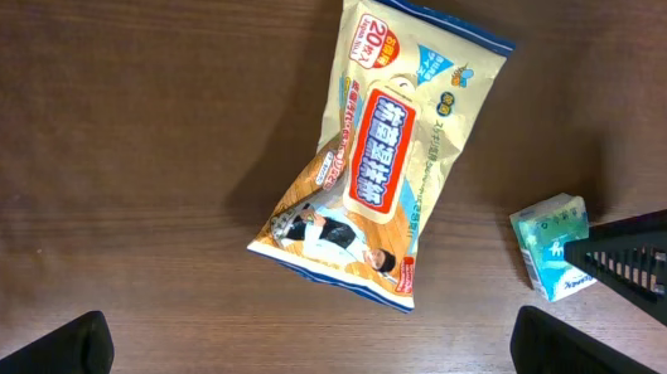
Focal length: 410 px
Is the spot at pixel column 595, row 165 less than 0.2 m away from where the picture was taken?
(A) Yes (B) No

B

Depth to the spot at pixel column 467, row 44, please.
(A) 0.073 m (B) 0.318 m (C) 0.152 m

B

